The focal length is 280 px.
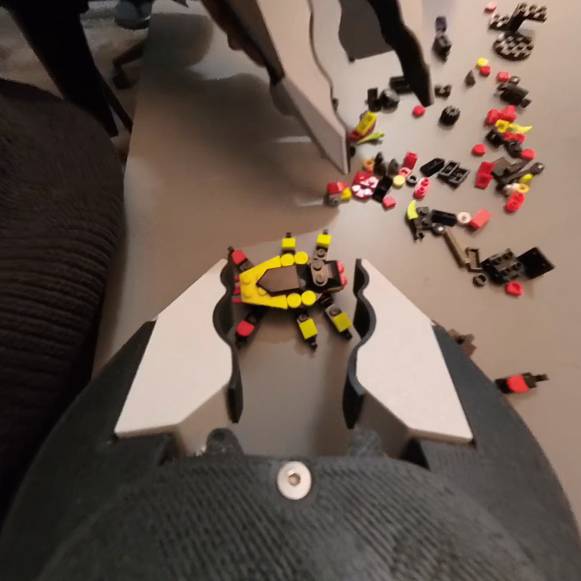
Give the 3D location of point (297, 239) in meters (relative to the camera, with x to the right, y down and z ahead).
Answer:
(0.005, -0.034, 0.188)

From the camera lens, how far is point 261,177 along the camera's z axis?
205 millimetres

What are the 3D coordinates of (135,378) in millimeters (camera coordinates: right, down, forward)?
(-39, 22, 74)

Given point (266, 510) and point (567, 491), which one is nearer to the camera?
point (266, 510)

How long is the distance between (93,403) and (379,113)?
25.5 cm

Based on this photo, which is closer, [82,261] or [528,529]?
[528,529]

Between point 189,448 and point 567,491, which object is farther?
point 567,491

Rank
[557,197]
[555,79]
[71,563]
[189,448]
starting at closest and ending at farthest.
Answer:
[71,563] < [189,448] < [557,197] < [555,79]

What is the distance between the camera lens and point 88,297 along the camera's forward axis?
5.89 inches

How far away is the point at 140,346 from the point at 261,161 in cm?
17.1

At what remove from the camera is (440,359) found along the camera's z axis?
7.8 cm

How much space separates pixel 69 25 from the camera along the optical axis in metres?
0.259

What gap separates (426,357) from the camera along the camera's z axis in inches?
3.08

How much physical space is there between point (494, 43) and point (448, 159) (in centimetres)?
13.7

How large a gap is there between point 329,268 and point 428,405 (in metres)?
0.103

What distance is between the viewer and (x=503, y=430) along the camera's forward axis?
0.062m

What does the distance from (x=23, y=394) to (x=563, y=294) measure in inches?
11.35

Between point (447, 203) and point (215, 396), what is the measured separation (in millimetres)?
197

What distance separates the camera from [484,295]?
0.171 meters

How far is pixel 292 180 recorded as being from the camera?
20.3cm

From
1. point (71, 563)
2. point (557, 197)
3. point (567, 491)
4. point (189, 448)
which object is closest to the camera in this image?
point (71, 563)

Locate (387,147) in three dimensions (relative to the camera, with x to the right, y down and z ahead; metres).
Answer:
(0.073, -0.109, 0.210)

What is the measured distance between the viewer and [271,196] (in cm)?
19.9
